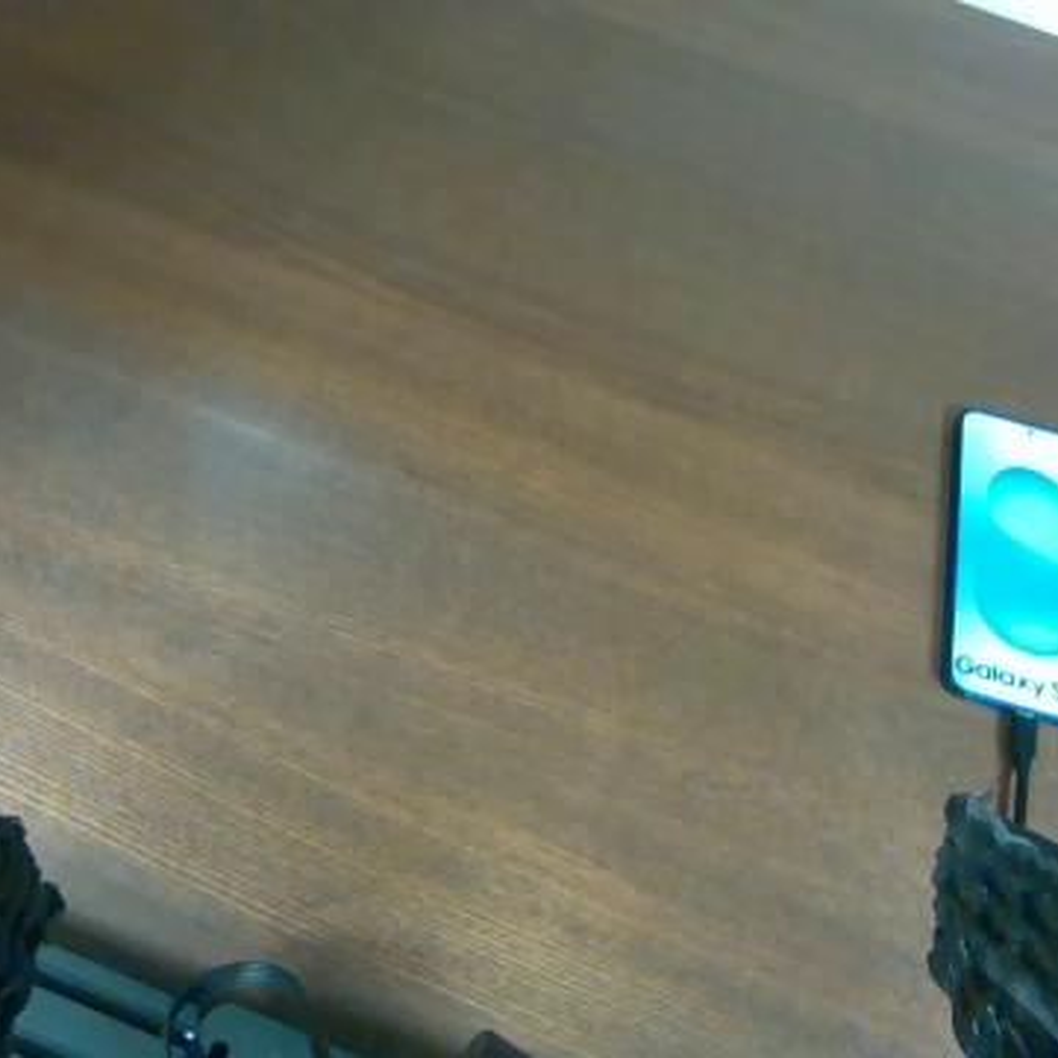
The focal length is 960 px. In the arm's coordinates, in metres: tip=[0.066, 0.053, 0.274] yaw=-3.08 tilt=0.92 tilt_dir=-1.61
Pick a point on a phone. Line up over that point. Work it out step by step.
Phone: at (1027, 598)
Spot straight below the gripper: (388, 963)
Offset right in the picture ≈ 0.289 m
Offset up in the picture ≈ 0.159 m
Picture right, in the arm's axes = (cos(yaw), sin(yaw)) = (cos(-3.08), sin(-3.08)) = (-0.998, -0.062)
Picture up, in the arm's axes = (-sin(yaw), cos(yaw)) = (0.062, -0.998)
Move = offset right * picture right + offset up * picture up = 0.289 * (-0.998, -0.062) + 0.159 * (0.062, -0.998) = (-0.279, -0.177) m
Goal = tip + move = (0.066, 0.053) + (-0.279, -0.177) = (-0.213, -0.124) m
Length of the move = sqrt((-0.279)^2 + (-0.177)^2) = 0.330 m
Lined up already (within 0.02 m)? 0.330 >= 0.02, so no
